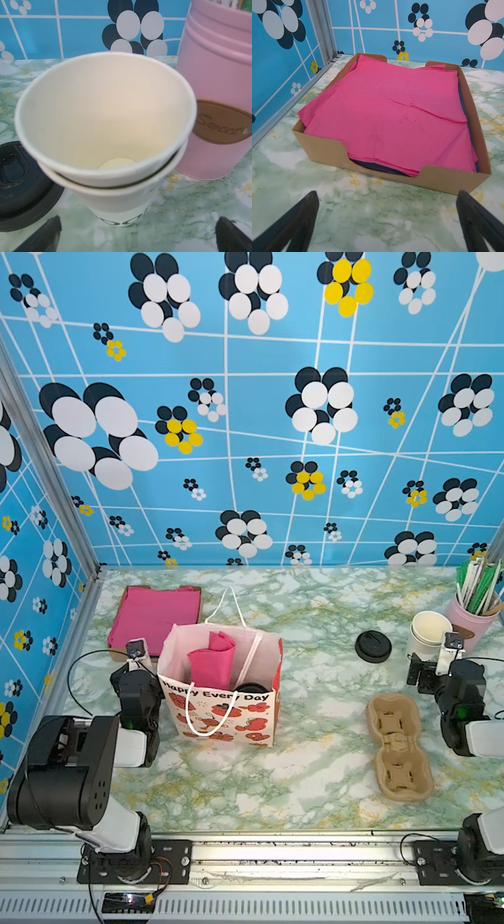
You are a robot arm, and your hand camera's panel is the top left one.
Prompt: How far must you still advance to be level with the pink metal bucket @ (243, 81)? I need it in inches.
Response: 1.7

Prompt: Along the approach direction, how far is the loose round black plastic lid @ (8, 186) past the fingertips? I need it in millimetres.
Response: 52

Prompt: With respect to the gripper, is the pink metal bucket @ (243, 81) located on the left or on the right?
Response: right

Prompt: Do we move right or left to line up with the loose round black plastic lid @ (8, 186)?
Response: left

